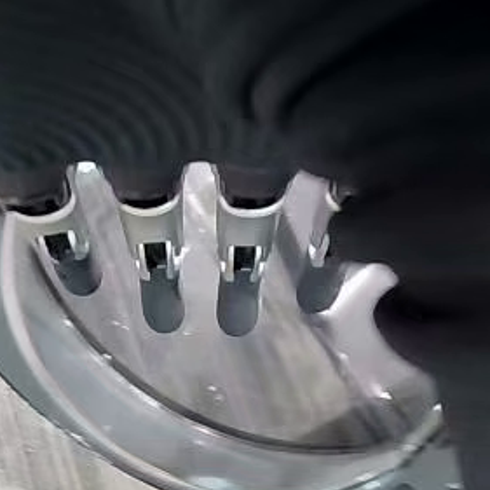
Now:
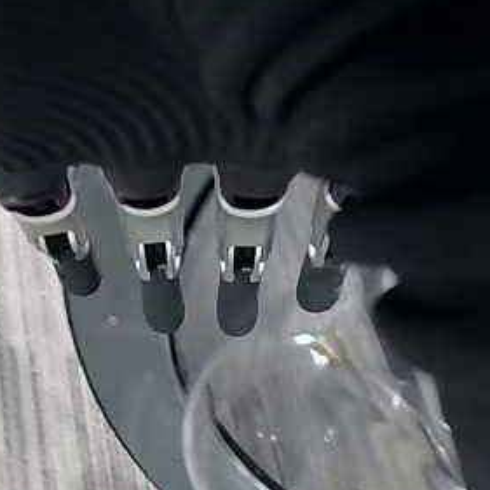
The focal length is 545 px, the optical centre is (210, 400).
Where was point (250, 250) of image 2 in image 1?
on the gripper
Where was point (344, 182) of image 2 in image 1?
on the gripper
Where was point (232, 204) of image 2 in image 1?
on the gripper
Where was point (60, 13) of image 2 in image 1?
on the gripper
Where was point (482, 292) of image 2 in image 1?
on the gripper
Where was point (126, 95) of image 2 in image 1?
on the gripper
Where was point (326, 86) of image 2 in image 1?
on the gripper
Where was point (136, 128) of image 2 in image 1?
on the gripper
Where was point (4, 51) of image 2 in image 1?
on the gripper
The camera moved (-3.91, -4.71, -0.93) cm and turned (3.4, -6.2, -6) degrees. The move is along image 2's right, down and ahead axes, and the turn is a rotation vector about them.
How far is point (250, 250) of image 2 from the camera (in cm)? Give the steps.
Match in image 1: it moves with the camera, so can't triangulate
Depth: about 14.8 cm
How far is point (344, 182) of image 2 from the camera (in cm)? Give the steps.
Match in image 1: it moves with the camera, so can't triangulate
Depth: about 6.7 cm
